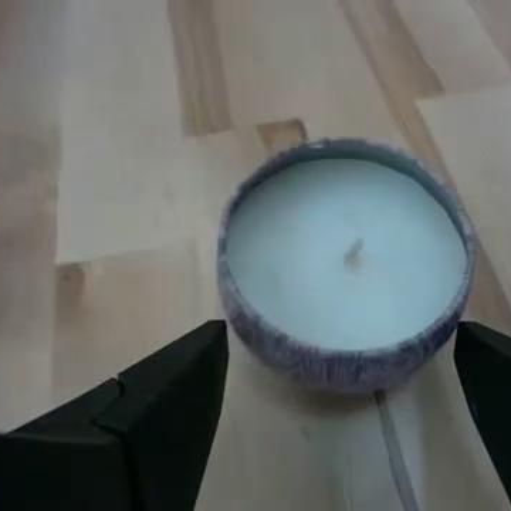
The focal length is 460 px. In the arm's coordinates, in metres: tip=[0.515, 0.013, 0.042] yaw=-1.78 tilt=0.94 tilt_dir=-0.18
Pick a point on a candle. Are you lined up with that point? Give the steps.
Candle: at (344, 270)
Spot straight below the gripper: (344, 340)
Error right in the picture ≈ 0.000 m
Error up in the picture ≈ 0.009 m
Picture right, in the arm's axes = (cos(yaw), sin(yaw)) = (cos(-1.78), sin(-1.78)) = (-0.208, -0.978)
Picture up, in the arm's axes = (-sin(yaw), cos(yaw)) = (0.978, -0.208)
Move = error right × picture right + error up × picture up = 0.000 × (-0.208, -0.978) + 0.009 × (0.978, -0.208) = (0.009, -0.002) m
New position = tip + move = (0.515, 0.013) + (0.009, -0.002) = (0.524, 0.011) m
Length of the move = √(0.009² + (-0.002)²) = 0.009 m
Lined up (within 0.02 m)? 0.009 < 0.02, so yes
